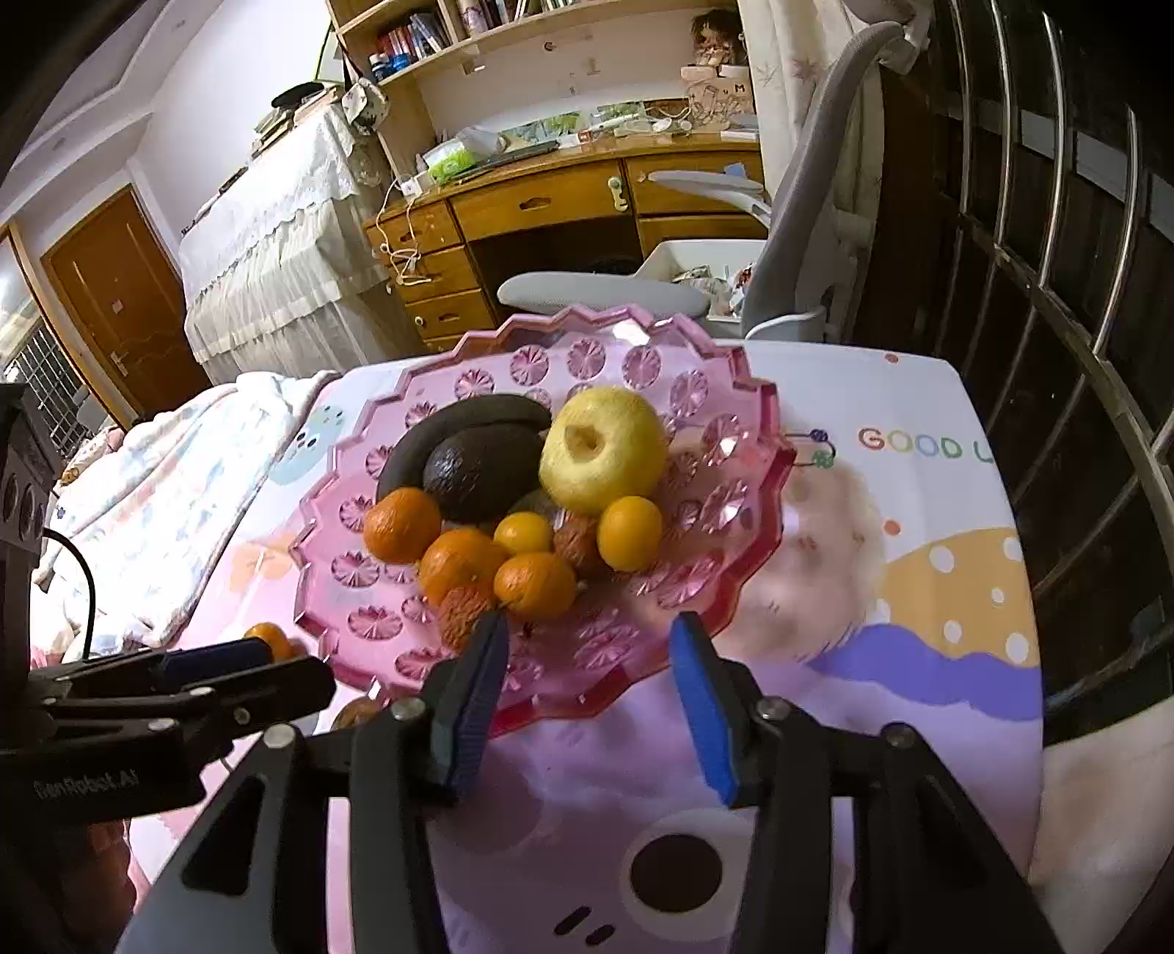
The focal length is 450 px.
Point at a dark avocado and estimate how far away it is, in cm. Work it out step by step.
Location: (475, 475)
Opposite edges: (483, 425), (483, 521)
Span in pixels = 521 - 425 = 96 px
Physical span: about 5.6 cm
Distance = focal length * physical span / span in pixels = 450 * 5.6 / 96 = 26.2 cm
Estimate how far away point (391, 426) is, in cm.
28.8
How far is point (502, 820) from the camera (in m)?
0.17
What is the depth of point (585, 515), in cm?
22.7
